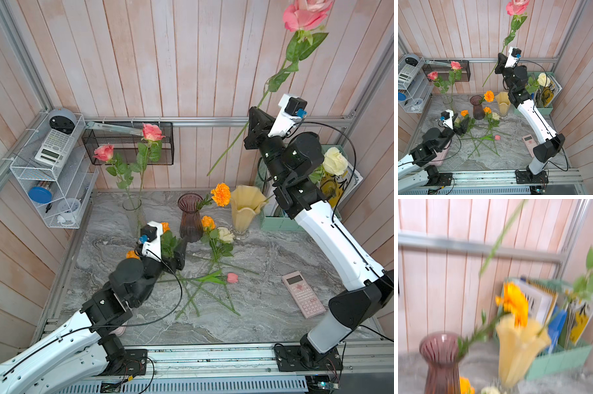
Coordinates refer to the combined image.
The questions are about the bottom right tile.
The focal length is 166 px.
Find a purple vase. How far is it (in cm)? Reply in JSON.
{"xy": [441, 383], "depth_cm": 33.8}
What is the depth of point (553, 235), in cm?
72.6
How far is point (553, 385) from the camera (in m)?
0.582
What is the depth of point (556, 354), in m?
0.589
